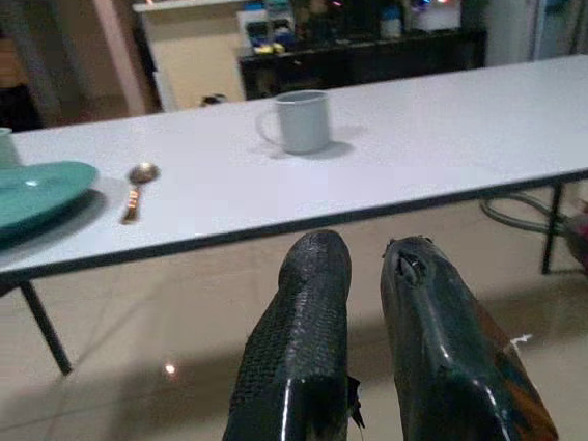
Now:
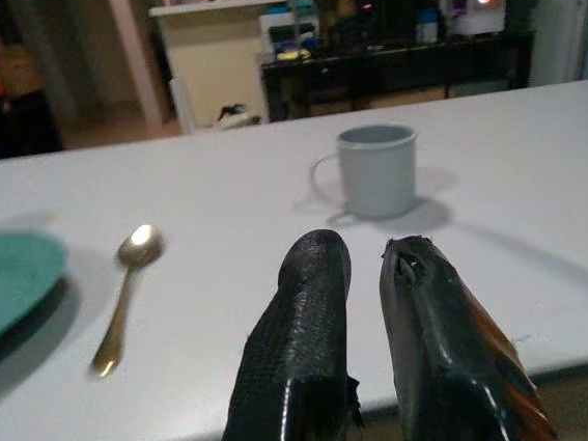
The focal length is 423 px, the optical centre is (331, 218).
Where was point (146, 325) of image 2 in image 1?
[149, 209]
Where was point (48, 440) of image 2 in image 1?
[97, 253]
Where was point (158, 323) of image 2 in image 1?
[157, 207]
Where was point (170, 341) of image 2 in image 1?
[165, 214]
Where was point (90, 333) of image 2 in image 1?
[113, 214]
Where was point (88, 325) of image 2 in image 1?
[111, 210]
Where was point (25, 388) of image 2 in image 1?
[78, 236]
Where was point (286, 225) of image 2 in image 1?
[245, 160]
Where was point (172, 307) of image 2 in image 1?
[166, 201]
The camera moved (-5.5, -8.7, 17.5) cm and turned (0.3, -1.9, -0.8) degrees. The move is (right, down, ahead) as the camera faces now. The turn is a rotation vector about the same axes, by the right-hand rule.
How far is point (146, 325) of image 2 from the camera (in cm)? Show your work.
In image 1: (149, 209)
Lens distortion: small
Without the rotation = (149, 209) rotated by (-0.3, 1.9, 0.8) degrees = (166, 209)
Disparity in y = 209 - 325 = -116 px
Pixels from centre = 209 - 218 = -9 px
Depth = (focal length · move down - pixels from centre · move ahead) / disparity = (423 · (-8.7) - (-9) · 17.5) / (-116) = (-3680.1 - (-157.5)) / (-116) = -3522.6 / (-116) = 30.4 cm
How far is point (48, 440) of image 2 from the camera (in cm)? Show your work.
In image 1: (97, 253)
Lens distortion: small
Without the rotation = (97, 253) rotated by (-0.3, 1.9, 0.8) degrees = (114, 251)
Disparity in y = 251 - 440 = -189 px
Pixels from centre = 251 - 218 = 33 px
Depth = (focal length · move down - pixels from centre · move ahead) / disparity = (423 · (-8.7) - 33 · 17.5) / (-189) = (-3680.1 - 577.5) / (-189) = -4257.6 / (-189) = 22.5 cm
